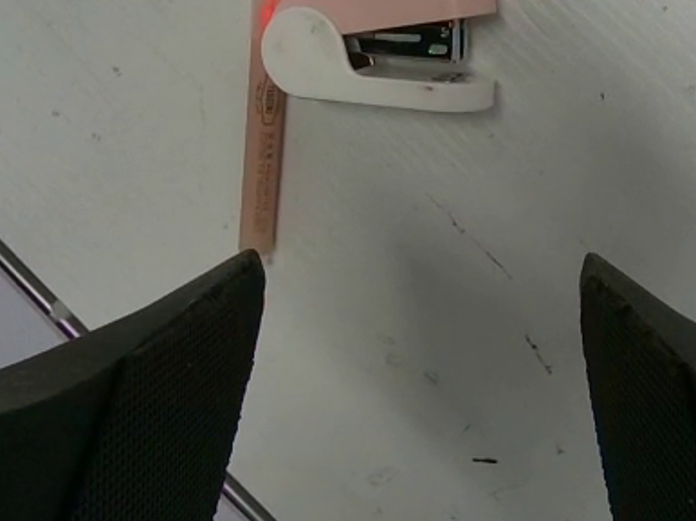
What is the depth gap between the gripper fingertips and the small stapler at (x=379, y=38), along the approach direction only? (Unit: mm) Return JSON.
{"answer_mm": 77}
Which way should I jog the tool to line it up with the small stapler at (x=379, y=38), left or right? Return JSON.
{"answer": "left"}
